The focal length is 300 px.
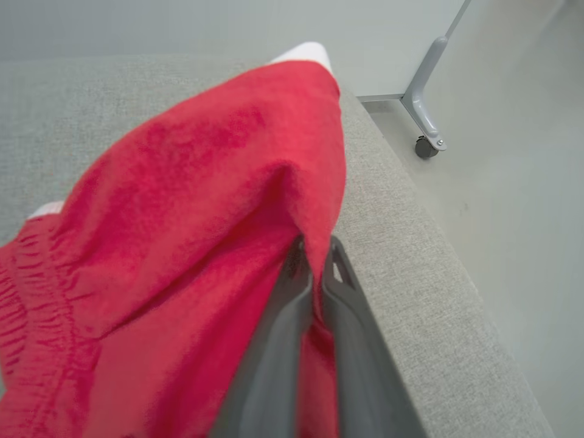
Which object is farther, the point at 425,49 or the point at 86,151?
the point at 425,49

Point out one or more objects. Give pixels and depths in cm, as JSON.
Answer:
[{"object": "wheeled metal leg", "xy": [424, 115], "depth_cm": 80.2}]

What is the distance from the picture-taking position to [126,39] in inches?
19.55

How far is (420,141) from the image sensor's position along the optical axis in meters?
0.80

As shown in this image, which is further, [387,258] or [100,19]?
[100,19]

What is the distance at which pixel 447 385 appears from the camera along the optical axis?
15.7 cm

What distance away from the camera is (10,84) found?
8.73 inches

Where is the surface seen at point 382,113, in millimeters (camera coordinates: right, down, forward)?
(261, -305, 854)

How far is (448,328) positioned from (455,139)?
0.78m

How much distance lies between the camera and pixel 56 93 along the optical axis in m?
0.22

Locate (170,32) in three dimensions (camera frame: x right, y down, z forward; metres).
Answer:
(-0.206, -0.317, 0.509)

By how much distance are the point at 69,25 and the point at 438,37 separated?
0.74 m

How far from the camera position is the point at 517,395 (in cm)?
16.1

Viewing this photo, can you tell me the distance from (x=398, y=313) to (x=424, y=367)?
3.1cm

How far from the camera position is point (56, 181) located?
0.18m

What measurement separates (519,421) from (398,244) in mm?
118

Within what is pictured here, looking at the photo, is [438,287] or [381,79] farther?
[381,79]

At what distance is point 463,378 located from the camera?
6.33 inches
